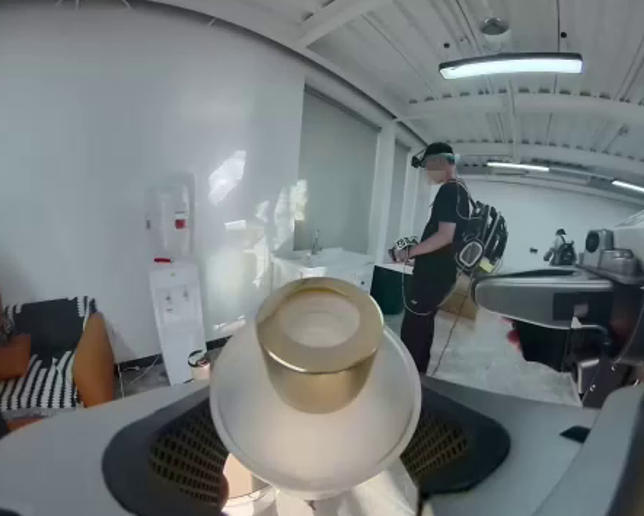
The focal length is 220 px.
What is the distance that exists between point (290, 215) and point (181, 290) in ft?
3.90

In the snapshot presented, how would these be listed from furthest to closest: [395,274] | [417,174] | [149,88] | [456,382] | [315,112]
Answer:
[417,174]
[395,274]
[315,112]
[456,382]
[149,88]

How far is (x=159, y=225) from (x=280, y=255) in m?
1.07

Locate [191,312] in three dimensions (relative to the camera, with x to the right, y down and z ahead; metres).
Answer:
(-0.825, 0.344, 1.235)

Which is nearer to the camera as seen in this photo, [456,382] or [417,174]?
[456,382]

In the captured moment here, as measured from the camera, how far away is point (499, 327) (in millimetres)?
2436

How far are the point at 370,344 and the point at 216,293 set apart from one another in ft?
6.00

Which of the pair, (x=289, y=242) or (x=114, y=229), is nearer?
(x=114, y=229)

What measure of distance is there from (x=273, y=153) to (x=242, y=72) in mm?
732

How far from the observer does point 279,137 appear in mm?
1779

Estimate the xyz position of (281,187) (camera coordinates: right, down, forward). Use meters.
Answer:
(-0.356, -0.639, 1.912)

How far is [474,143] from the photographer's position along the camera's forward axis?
3.57 meters

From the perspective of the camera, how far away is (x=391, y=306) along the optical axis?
8.855 ft

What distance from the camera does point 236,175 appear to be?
1.59 m

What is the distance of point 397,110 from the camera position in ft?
8.73

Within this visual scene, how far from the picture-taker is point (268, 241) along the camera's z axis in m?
1.91

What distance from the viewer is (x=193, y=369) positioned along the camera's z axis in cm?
69.9
